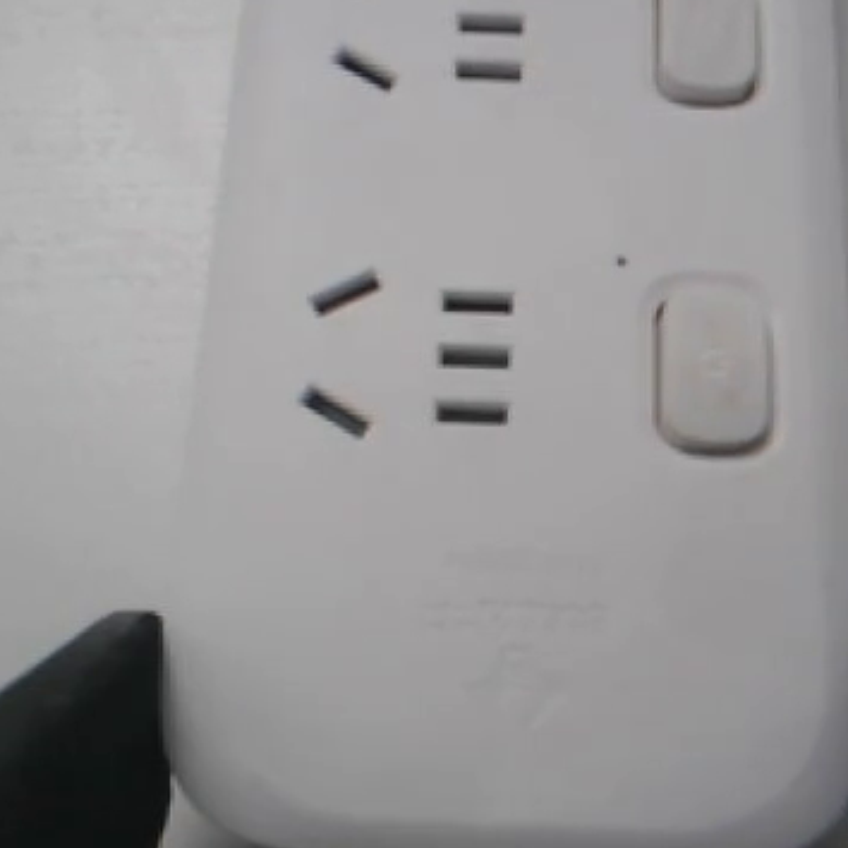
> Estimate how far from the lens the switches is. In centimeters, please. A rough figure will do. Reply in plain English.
Measured from the camera, the switches is 12 cm away.
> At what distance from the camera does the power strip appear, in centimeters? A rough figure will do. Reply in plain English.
The power strip sits 12 cm from the camera.
